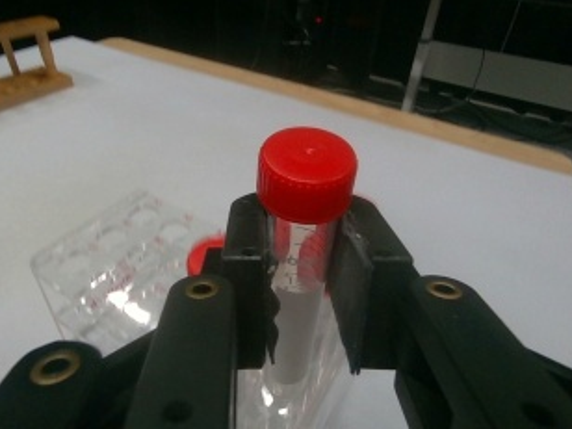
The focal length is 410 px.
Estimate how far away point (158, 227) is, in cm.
23.0
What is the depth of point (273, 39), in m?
1.70
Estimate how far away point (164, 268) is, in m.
0.21
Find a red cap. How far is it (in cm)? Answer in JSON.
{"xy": [307, 164], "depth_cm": 8.2}
